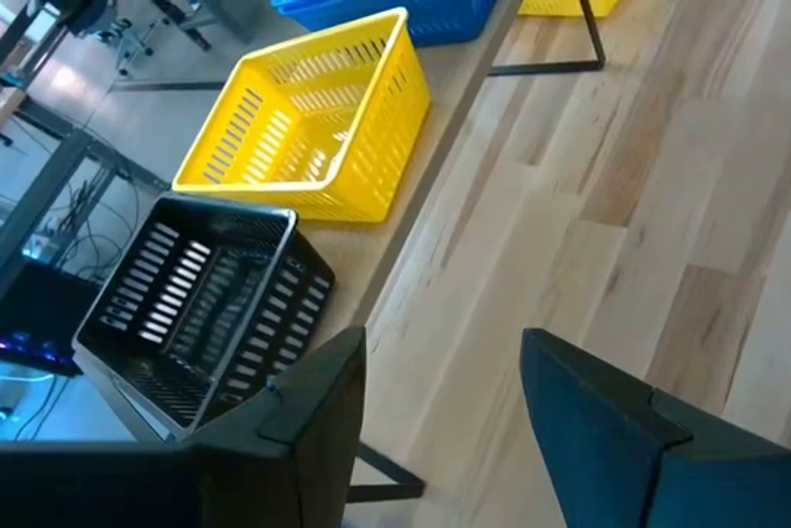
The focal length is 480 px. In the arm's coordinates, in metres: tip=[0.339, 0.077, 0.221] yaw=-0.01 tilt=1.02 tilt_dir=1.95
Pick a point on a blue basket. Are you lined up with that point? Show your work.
Blue basket: at (440, 22)
Where the gripper would land if lowered straight down: (637, 481)
Error right in the picture ≈ -0.027 m
Error up in the picture ≈ 0.247 m
Picture right, in the arm's axes = (cos(yaw), sin(yaw)) = (cos(-0.01), sin(-0.01)) = (1.000, -0.010)
Picture up, in the arm's axes = (-sin(yaw), cos(yaw)) = (0.010, 1.000)
Move = error right × picture right + error up × picture up = -0.027 × (1.000, -0.010) + 0.247 × (0.010, 1.000) = (-0.025, 0.247) m
Goal = tip + move = (0.339, 0.077) + (-0.025, 0.247) = (0.314, 0.324) m
Distance to move = √((-0.025)² + 0.247²) = 0.248 m
Lined up (within 0.02 m)? 0.248 ≥ 0.02, so no
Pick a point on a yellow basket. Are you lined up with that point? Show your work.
Yellow basket: at (309, 132)
Where the gripper would land if lowered straight down: (637, 481)
Error right in the picture ≈ -0.155 m
Error up in the picture ≈ 0.242 m
Picture right, in the arm's axes = (cos(yaw), sin(yaw)) = (cos(-0.01), sin(-0.01)) = (1.000, -0.010)
Picture up, in the arm's axes = (-sin(yaw), cos(yaw)) = (0.010, 1.000)
Move = error right × picture right + error up × picture up = -0.155 × (1.000, -0.010) + 0.242 × (0.010, 1.000) = (-0.153, 0.244) m
Goal = tip + move = (0.339, 0.077) + (-0.153, 0.244) = (0.186, 0.321) m
Distance to move = √((-0.153)² + 0.244²) = 0.288 m
Lined up (within 0.02 m)? 0.288 ≥ 0.02, so no
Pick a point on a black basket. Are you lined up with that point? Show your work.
Black basket: at (202, 320)
Where the gripper would land if lowered straight down: (637, 481)
Error right in the picture ≈ -0.243 m
Error up in the picture ≈ 0.107 m
Picture right, in the arm's axes = (cos(yaw), sin(yaw)) = (cos(-0.01), sin(-0.01)) = (1.000, -0.010)
Picture up, in the arm's axes = (-sin(yaw), cos(yaw)) = (0.010, 1.000)
Move = error right × picture right + error up × picture up = -0.243 × (1.000, -0.010) + 0.107 × (0.010, 1.000) = (-0.242, 0.109) m
Goal = tip + move = (0.339, 0.077) + (-0.242, 0.109) = (0.097, 0.186) m
Distance to move = √((-0.242)² + 0.109²) = 0.265 m
Lined up (within 0.02 m)? 0.265 ≥ 0.02, so no
